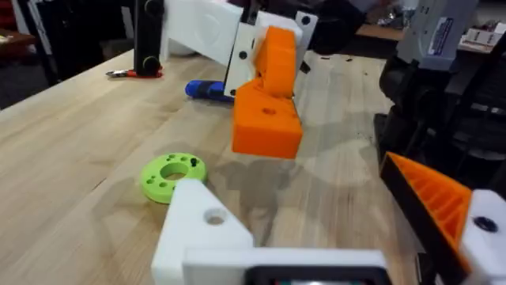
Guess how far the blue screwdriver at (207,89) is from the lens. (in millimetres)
599
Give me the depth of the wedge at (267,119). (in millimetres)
161
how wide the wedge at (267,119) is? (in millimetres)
37
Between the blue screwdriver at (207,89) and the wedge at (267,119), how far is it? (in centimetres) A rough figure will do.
46
